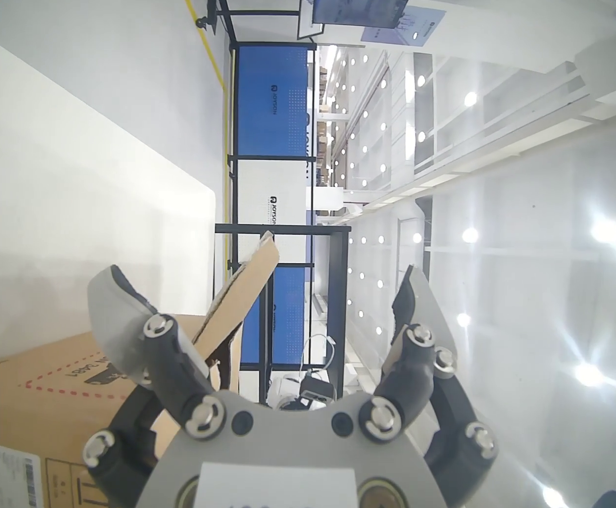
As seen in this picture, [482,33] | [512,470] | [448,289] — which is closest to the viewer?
[482,33]

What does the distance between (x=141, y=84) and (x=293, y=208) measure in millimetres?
2127

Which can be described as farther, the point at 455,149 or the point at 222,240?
the point at 455,149

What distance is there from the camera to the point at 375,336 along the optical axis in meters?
6.066

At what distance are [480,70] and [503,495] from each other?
7.001 metres

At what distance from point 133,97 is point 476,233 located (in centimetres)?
552.3

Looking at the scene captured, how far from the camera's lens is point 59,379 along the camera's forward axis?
0.147 m

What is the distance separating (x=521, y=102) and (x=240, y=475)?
5822 mm

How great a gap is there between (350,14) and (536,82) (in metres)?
3.648

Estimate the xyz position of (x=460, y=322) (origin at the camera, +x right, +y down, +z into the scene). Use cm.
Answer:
(319.4, 143.0, 494.0)

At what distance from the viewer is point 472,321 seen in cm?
472.5

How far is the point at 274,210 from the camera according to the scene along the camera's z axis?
318.2 centimetres

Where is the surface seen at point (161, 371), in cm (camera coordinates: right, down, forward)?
(-4.4, 3.5, 6.5)

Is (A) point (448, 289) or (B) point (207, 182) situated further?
(A) point (448, 289)

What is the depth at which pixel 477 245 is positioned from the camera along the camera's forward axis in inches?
182.81

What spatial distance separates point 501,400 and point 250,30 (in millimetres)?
7019

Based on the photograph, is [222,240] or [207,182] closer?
[207,182]

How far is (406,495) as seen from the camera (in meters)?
0.047

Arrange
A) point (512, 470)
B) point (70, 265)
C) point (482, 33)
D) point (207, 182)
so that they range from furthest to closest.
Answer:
point (512, 470) → point (482, 33) → point (207, 182) → point (70, 265)

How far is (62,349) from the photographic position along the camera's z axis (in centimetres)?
19.1

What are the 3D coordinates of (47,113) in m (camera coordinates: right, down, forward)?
(-0.244, -0.133, 0.185)

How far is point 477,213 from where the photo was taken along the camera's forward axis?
467.5 centimetres

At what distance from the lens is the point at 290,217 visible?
320.3cm
